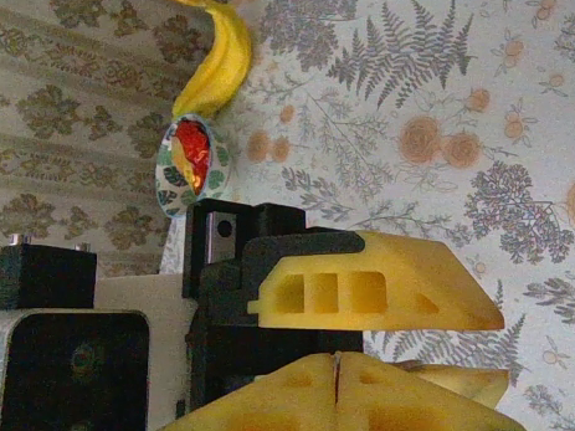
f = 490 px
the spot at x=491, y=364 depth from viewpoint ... 0.332 m
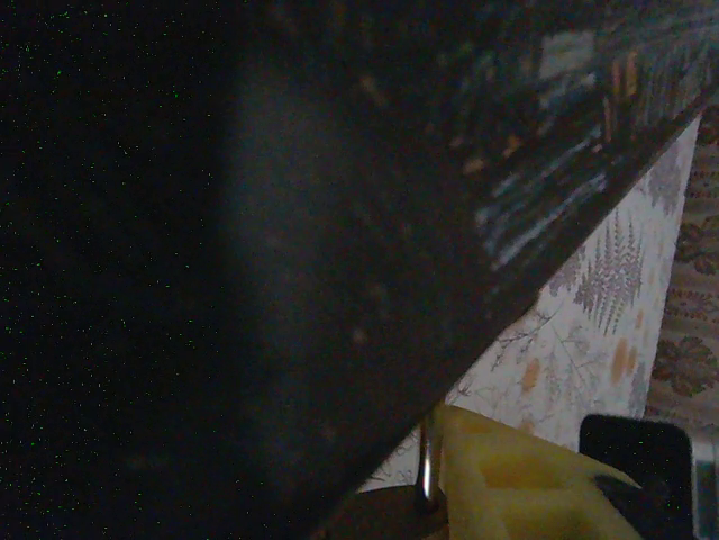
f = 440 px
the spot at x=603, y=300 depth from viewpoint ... 0.322 m
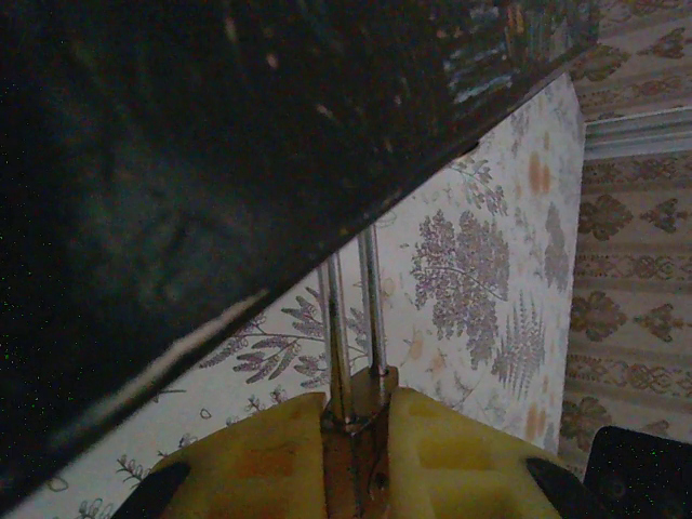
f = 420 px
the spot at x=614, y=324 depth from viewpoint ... 0.551 m
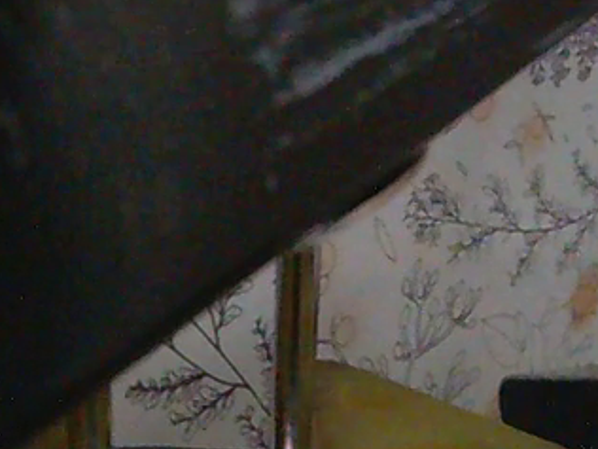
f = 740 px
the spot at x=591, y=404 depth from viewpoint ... 0.139 m
